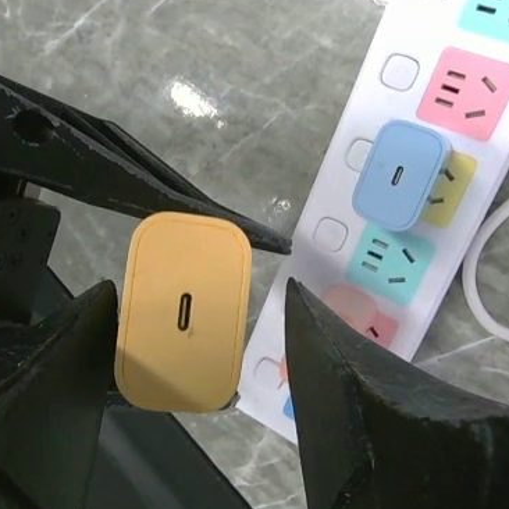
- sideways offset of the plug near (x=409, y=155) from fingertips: Right 8 centimeters
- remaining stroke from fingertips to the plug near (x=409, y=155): 8 centimeters
